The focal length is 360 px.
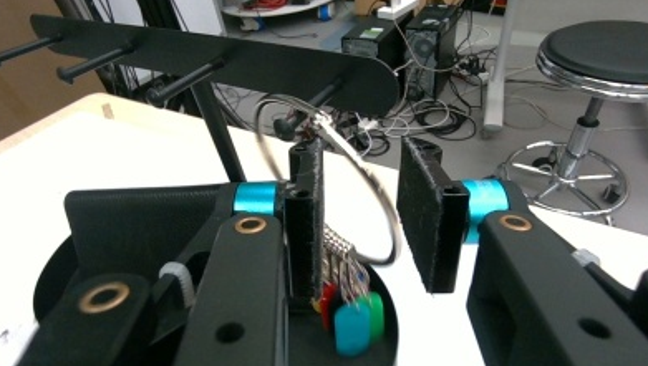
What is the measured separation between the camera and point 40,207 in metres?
0.405

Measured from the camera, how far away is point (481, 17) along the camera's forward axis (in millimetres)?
2306

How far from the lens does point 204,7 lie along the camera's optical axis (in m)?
2.089

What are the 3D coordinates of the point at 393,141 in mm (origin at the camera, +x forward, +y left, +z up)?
(1478, -287, 170)

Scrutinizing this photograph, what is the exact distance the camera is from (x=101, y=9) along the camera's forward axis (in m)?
1.053

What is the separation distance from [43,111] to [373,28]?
1.494 meters

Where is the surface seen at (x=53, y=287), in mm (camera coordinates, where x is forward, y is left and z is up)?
(294, 218, -85)

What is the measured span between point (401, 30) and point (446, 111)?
0.393 metres

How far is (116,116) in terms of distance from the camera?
575mm

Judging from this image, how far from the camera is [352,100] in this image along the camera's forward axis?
0.150m

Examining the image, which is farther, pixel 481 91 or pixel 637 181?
pixel 481 91

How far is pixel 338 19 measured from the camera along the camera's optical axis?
2600 millimetres

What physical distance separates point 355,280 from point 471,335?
0.308ft

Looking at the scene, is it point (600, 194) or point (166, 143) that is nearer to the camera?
point (166, 143)

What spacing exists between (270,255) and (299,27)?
2.765 metres

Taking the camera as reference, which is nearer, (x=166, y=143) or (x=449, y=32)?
(x=166, y=143)

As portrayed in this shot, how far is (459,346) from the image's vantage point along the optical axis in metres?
0.234
